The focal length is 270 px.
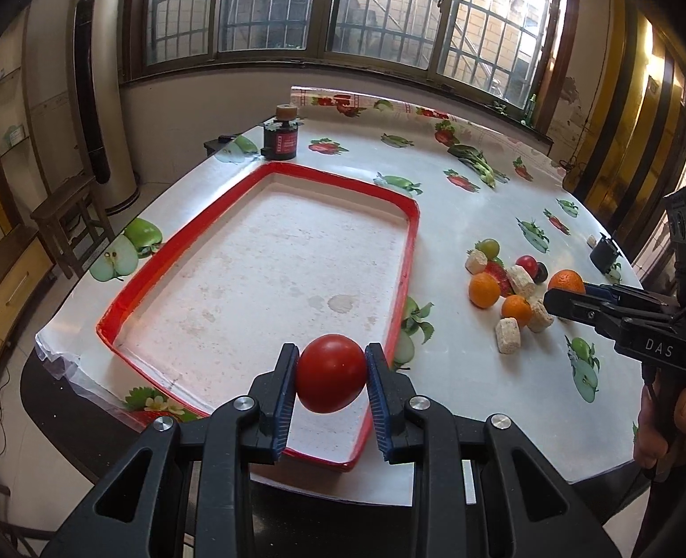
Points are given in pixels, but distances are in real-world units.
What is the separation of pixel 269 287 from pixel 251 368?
0.252 ft

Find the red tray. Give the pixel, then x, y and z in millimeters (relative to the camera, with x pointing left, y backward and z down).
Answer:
(412, 237), at (-71, -271, -42)

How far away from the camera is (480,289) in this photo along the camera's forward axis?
9.56 inches

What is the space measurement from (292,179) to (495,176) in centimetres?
50.3

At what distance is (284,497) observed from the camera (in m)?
0.111

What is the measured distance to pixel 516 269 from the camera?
0.921ft

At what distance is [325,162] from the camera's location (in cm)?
42.8

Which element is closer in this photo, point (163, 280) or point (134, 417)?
point (134, 417)

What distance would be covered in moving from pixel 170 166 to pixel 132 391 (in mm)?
1977

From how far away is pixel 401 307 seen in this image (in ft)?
0.656

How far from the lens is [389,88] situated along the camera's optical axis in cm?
113.3

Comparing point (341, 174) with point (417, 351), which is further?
point (341, 174)

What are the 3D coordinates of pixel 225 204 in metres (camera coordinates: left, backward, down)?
(0.130, -0.275, -0.082)

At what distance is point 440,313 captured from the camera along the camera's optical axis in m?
0.244

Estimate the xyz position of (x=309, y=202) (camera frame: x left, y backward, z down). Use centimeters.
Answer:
(4.2, -32.9, -9.6)

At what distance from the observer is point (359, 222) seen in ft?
1.031

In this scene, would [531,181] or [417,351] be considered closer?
[417,351]

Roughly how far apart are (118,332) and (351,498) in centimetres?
20.6
